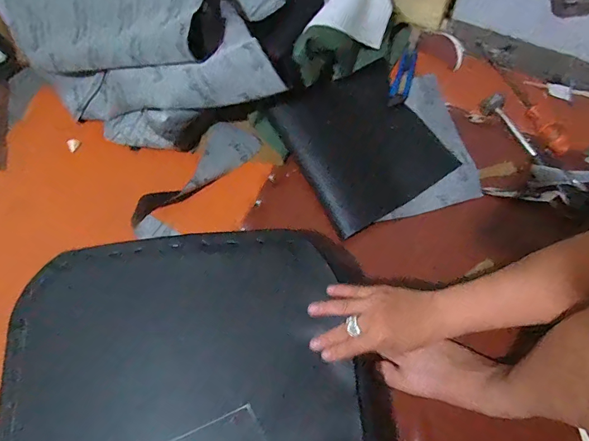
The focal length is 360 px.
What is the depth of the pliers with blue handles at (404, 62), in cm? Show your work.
Opposite edges: (415, 29), (392, 104)
Actual span ≈ 15.1 cm
Span in pixels = √((415 - 392)² + (104 - 29)²) = 78 px
Depth = focal length · actual span / span in pixels = 360 · 15.1 / 78 = 69.7 cm
